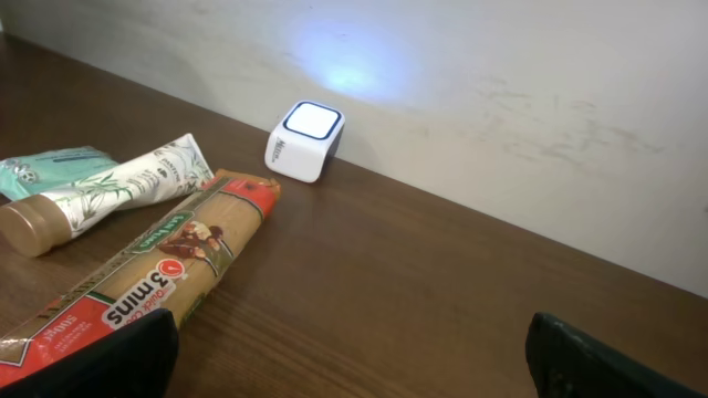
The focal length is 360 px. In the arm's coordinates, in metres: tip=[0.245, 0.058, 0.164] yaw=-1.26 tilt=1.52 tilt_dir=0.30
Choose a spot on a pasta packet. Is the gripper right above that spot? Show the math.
Pasta packet: at (166, 261)
Where the gripper would land: below the picture
Error right in the picture ≈ -0.120 m
Error up in the picture ≈ 0.165 m
Picture right, in the arm's axes = (cos(yaw), sin(yaw)) = (cos(-1.26), sin(-1.26)) = (0.306, -0.952)
Picture up, in the arm's axes = (-sin(yaw), cos(yaw)) = (0.952, 0.306)
Move = error right * picture right + error up * picture up = -0.120 * (0.306, -0.952) + 0.165 * (0.952, 0.306) = (0.120, 0.165) m
New position = tip + move = (0.245, 0.058) + (0.120, 0.165) = (0.365, 0.223) m
Distance to move = sqrt(0.120^2 + 0.165^2) = 0.204 m
Lined up (within 0.02 m)? 0.204 >= 0.02, so no
